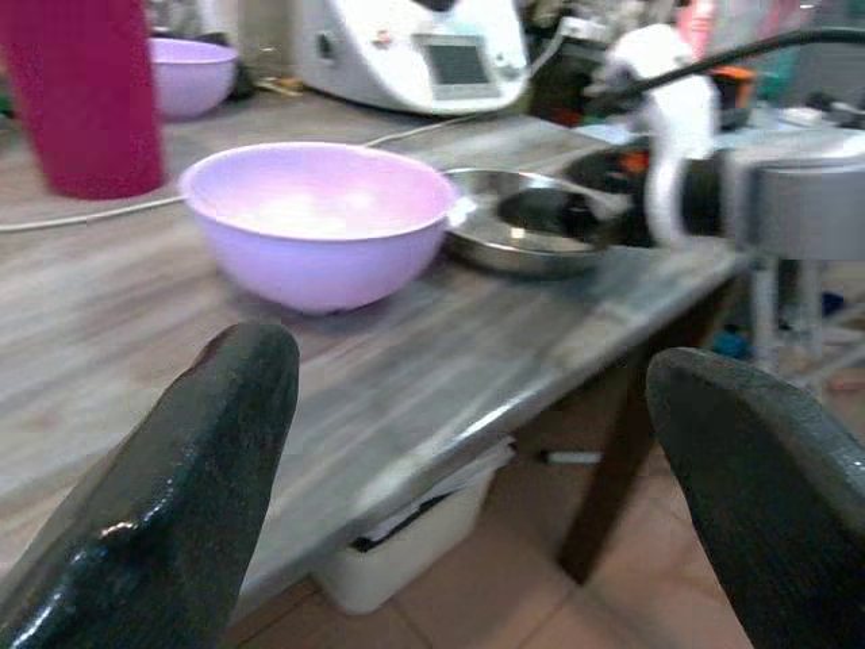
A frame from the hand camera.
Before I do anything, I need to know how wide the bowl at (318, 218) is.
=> About 120 mm
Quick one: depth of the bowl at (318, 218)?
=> About 350 mm
